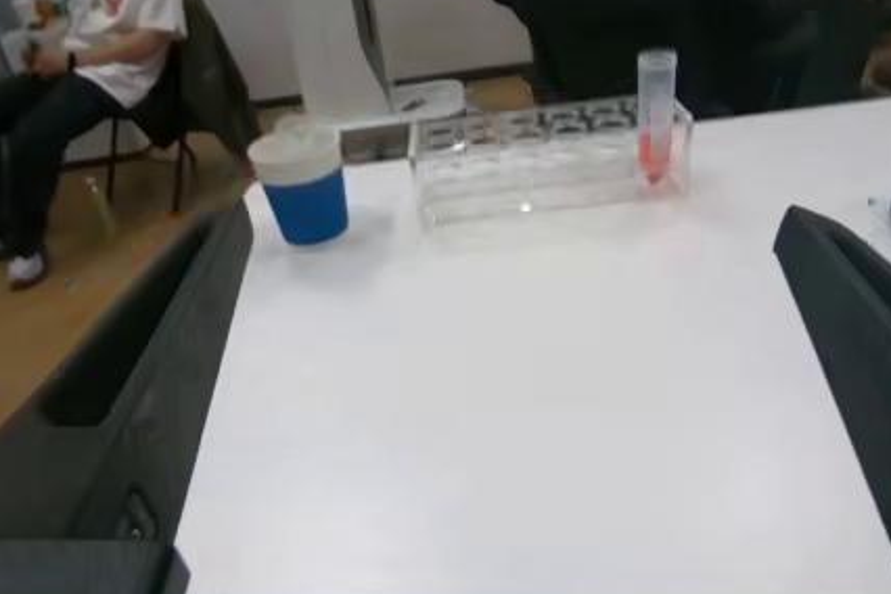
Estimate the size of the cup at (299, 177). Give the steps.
Physical size ~ 10.1 cm
Edge pixels: (291, 129), (310, 243)
Apparent size = sqrt((310 - 291)**2 + (243 - 129)**2) = 116 px
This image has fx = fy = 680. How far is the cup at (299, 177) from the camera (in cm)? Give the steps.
Distance from the camera = focal length * physical size / apparent size = 680 * 10.1 / 116 = 59.2 cm
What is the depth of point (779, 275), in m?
0.469
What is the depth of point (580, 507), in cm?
33.0
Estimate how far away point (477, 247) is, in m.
0.558
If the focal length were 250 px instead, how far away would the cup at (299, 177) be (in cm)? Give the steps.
Distance from the camera = focal length * physical size / apparent size = 250 * 10.1 / 116 = 21.8 cm
